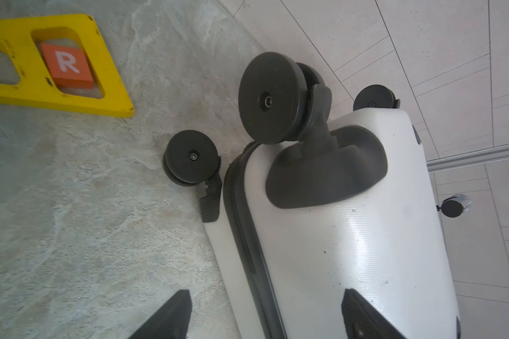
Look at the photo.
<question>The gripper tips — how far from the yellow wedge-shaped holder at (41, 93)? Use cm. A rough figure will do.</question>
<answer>Around 24 centimetres, I'd say.</answer>
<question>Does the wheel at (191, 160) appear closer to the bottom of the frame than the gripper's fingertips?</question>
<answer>No.</answer>
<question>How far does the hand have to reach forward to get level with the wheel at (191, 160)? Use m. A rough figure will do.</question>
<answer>Approx. 0.15 metres.</answer>
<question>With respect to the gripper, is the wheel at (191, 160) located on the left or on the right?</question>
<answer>Left for the wheel at (191, 160).</answer>
